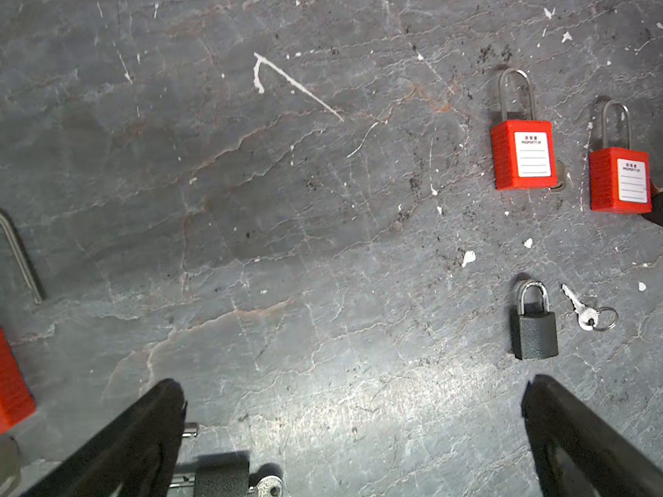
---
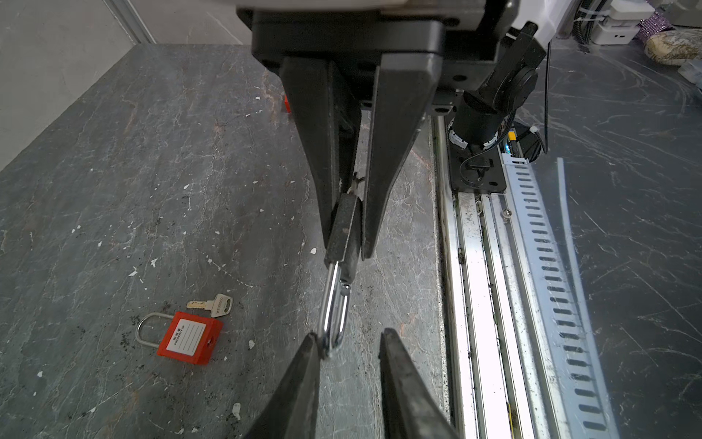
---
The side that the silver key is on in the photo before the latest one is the right.
